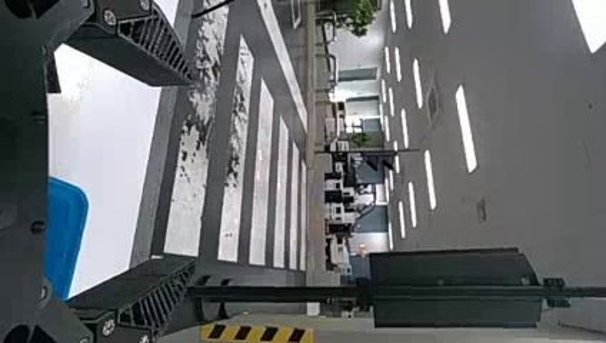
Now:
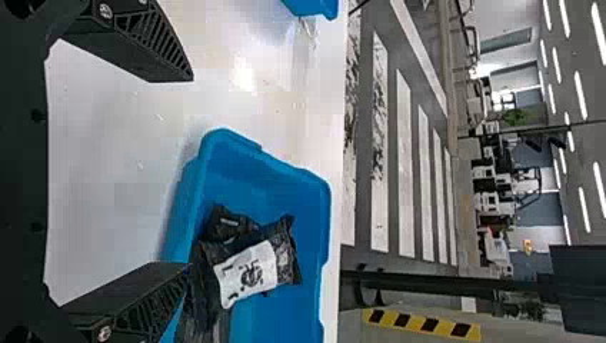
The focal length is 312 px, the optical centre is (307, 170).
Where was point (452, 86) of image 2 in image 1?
[313, 104]
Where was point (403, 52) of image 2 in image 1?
[270, 63]
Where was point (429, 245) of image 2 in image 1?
[280, 252]
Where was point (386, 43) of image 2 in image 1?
[253, 50]
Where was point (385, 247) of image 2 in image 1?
[233, 257]
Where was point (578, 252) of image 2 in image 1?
[388, 258]
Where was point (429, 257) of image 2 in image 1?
[279, 264]
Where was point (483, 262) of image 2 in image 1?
[328, 266]
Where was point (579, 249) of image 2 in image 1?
[390, 256]
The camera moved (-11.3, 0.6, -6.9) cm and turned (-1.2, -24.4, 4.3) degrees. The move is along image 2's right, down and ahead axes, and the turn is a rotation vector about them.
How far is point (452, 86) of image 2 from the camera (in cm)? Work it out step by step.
Same point in image 1: (313, 104)
Lens distortion: small
Without the rotation = (313, 104) rotated by (1.2, 24.4, -4.3) degrees = (450, 84)
Parallax in x = 450 − 452 = -2 px, too small to triangulate
Estimated depth ≈ 707.2 cm
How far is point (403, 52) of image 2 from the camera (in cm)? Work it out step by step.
Same point in image 1: (270, 63)
Lens distortion: small
Without the rotation = (270, 63) rotated by (1.2, 24.4, -4.3) degrees = (397, 50)
Parallax in x = 397 − 403 = -6 px, too small to triangulate
Estimated depth ≈ 426.3 cm
